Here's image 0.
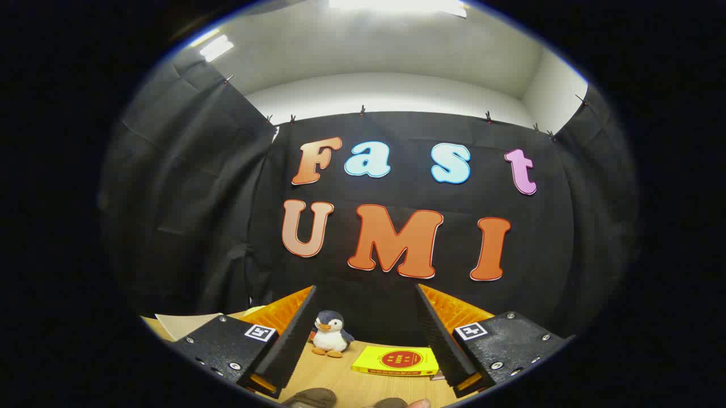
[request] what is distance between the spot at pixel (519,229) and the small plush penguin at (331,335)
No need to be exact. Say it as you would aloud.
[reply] nine hundred two millimetres
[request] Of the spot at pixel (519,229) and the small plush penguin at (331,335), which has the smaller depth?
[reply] the small plush penguin at (331,335)
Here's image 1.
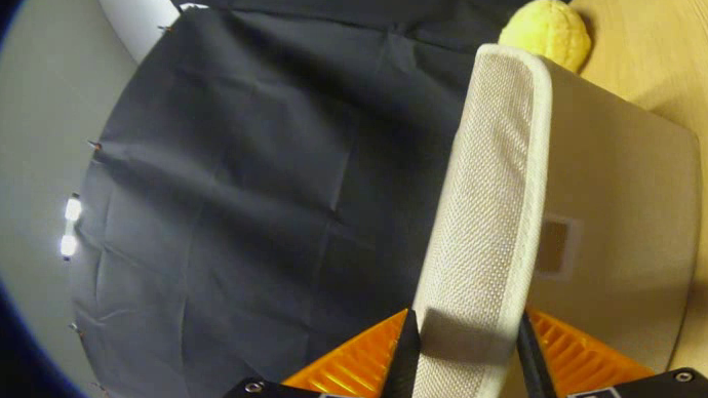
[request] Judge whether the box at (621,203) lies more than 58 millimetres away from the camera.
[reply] yes
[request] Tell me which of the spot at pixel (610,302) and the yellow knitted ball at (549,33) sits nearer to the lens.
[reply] the spot at pixel (610,302)
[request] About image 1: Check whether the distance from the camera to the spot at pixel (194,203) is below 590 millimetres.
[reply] no
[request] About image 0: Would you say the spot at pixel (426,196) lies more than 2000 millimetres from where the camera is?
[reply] no
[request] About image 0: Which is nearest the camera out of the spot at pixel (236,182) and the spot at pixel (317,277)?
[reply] the spot at pixel (317,277)
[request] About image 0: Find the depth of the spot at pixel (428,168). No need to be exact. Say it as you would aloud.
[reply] eight hundred thirty-nine millimetres
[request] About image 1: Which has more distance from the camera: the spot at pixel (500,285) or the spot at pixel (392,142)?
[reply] the spot at pixel (392,142)
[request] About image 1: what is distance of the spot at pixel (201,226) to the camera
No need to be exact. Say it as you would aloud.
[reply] one thousand sixty-four millimetres
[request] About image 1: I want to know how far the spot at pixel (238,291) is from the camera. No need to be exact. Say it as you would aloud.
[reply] one thousand seventeen millimetres
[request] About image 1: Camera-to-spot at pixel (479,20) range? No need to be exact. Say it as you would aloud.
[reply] seven hundred sixty-three millimetres
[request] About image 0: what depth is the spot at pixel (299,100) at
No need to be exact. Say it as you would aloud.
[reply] one thousand four hundred eighty-four millimetres
